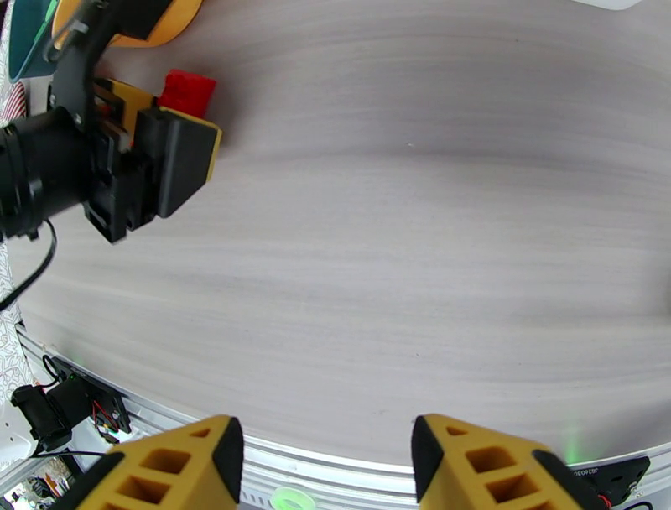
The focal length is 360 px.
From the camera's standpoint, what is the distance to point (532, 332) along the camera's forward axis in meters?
0.190

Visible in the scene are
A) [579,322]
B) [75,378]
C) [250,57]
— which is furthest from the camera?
[75,378]

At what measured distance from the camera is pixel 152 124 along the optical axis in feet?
0.476

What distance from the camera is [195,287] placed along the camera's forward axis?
26.1 centimetres

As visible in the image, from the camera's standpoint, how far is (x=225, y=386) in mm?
280

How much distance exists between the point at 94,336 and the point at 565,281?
461 mm

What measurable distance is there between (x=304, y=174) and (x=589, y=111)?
0.592 feet

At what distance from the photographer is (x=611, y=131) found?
0.467ft

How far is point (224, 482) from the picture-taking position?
0.234 feet

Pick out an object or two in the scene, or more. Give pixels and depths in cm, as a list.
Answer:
- table (420, 210): 19.4 cm

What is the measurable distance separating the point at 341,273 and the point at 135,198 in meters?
0.128

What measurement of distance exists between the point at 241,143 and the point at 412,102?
0.111 m

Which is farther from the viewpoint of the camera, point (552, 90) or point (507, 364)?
point (507, 364)

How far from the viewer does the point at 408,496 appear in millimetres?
254

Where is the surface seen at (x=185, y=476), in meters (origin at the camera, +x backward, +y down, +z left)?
(-0.057, 0.045, 0.030)

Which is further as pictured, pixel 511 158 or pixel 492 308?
pixel 492 308

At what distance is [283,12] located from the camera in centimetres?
18.4

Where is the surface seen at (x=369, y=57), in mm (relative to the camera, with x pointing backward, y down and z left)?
(-178, -116, -21)
